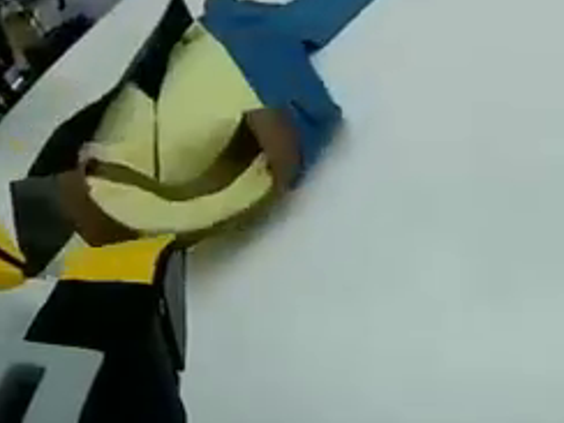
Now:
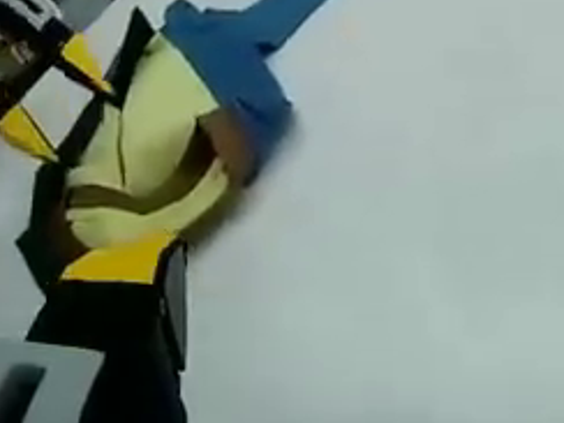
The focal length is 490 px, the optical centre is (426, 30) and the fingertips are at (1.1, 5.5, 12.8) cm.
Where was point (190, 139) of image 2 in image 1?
[233, 134]
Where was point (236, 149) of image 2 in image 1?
[283, 148]
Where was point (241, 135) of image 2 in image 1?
[289, 135]
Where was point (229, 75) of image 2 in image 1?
[273, 71]
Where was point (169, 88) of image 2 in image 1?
[210, 80]
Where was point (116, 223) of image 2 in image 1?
[147, 205]
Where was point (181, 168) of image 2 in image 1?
[221, 161]
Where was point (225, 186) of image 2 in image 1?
[268, 185]
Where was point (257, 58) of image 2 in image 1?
[303, 56]
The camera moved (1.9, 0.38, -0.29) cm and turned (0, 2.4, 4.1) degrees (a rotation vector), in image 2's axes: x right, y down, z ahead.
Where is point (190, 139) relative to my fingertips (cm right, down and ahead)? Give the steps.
In image 1: (233, 134)
Lens distortion: too large to triangulate
Estimated depth: about 24.6 cm
Right of the camera: about -13.1 cm
Down from the camera: about 6.1 cm
From the fingertips = (right, down, depth) - fingertips = (-13.1, 6.1, 24.6) - (1.1, 5.5, 12.8) = (-14.2, 0.6, 11.8) cm
If I closed now, would that point be between the fingertips? no
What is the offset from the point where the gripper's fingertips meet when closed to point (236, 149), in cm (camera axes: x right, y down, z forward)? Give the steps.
In image 1: (283, 148)
Lens distortion: too large to triangulate
Estimated depth: about 23.5 cm
Right of the camera: about -9.8 cm
Down from the camera: about 6.1 cm
From the fingertips = (right, down, depth) - fingertips = (-9.8, 6.1, 23.5) - (1.1, 5.5, 12.8) = (-10.9, 0.6, 10.7) cm
If I closed now, would that point be between the fingertips? no
